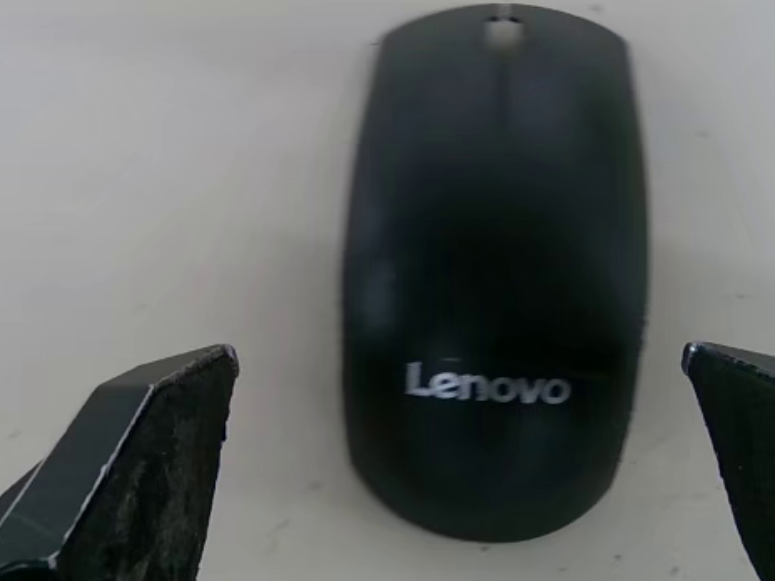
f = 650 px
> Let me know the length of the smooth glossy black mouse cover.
10.6 cm.
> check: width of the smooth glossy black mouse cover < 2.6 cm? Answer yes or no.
No.
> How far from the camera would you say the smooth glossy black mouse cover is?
10.8 cm.
